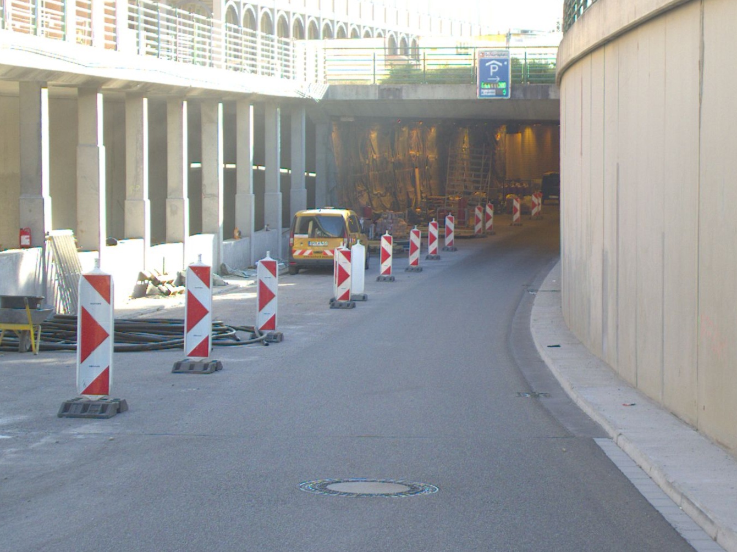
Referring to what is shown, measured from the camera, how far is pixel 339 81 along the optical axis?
227ft

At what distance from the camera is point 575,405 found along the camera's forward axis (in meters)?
17.6

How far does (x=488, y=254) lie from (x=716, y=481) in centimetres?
4958

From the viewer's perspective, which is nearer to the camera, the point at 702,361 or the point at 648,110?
the point at 702,361

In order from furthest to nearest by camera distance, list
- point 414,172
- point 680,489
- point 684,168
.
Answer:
point 414,172
point 684,168
point 680,489

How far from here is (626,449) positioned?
1372 centimetres

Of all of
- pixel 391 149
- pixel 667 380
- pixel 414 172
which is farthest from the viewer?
pixel 414 172

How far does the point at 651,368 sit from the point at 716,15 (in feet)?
17.0

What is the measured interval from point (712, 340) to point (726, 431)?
2.66ft

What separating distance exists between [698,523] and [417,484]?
7.05 ft

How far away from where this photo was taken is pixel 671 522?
10.2 m

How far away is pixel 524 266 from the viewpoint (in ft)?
183

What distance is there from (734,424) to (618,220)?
30.3ft

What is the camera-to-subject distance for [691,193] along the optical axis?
14983 mm

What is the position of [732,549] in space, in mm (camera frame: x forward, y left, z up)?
(9401, -1815, -1356)

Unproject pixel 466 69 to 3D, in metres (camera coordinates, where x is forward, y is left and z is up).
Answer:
(65.32, -3.40, 7.12)

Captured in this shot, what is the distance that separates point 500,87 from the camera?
61.4m

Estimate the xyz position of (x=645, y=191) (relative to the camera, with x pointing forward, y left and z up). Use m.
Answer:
(18.43, -2.71, 0.82)

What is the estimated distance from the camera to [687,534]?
388 inches

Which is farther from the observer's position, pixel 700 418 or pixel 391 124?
pixel 391 124

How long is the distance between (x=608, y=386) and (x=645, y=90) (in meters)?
2.91

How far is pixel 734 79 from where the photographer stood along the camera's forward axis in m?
13.0

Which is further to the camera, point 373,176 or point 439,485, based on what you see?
point 373,176
